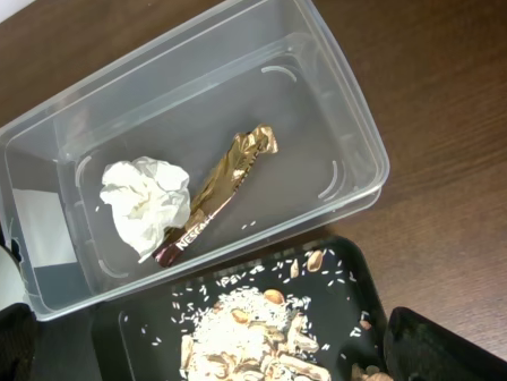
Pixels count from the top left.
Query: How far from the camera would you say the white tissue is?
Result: 14.0 inches
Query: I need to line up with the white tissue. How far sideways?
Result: 2.5 inches to the left
